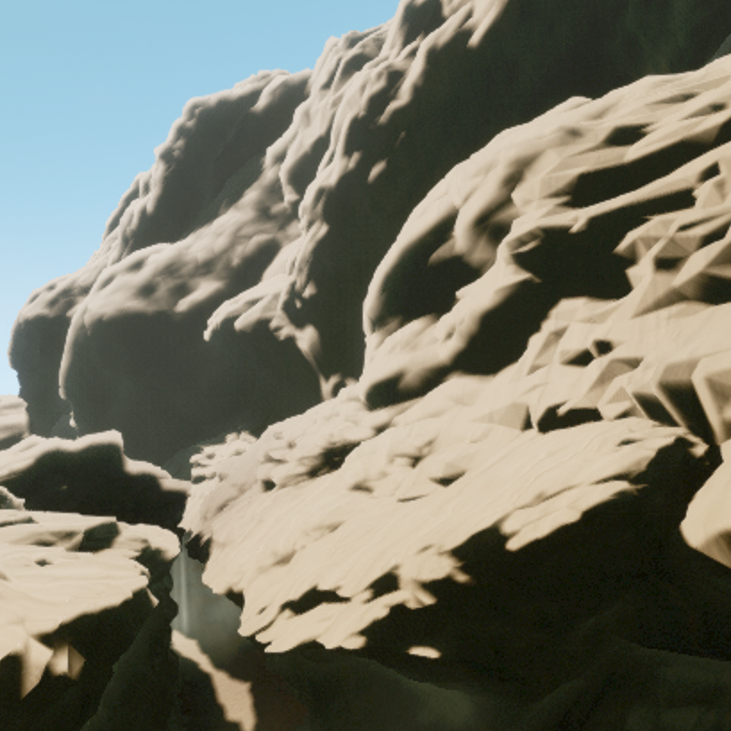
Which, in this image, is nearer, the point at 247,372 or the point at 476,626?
the point at 476,626

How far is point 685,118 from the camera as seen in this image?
2004 cm

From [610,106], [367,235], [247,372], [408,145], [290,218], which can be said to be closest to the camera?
[610,106]

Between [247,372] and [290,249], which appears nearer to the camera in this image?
[247,372]

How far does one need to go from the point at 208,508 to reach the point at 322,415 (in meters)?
12.5

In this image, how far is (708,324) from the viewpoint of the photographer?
14.6 metres

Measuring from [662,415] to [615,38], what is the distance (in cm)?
3535

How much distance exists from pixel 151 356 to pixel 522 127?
169 ft

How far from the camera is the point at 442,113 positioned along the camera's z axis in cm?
4278

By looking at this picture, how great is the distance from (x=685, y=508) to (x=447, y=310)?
615 inches

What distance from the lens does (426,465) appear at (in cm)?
2005

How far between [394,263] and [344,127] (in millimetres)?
24447

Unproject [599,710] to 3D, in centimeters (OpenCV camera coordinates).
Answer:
(696, 1042, 1722)

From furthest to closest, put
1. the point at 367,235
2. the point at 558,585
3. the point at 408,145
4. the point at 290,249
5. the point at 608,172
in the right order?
the point at 290,249
the point at 367,235
the point at 408,145
the point at 608,172
the point at 558,585

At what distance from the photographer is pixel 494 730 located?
15.7 m

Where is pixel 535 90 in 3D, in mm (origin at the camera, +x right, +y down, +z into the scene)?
(10593, -17518, 41044)

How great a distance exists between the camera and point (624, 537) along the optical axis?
1204 cm

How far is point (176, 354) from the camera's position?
65317 millimetres

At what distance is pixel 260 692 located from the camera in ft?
104

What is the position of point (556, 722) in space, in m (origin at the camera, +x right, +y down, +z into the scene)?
(5.86, 11.12, 17.54)

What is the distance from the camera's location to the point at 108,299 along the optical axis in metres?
72.5

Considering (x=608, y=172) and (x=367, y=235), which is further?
(x=367, y=235)

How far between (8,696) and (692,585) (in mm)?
12338
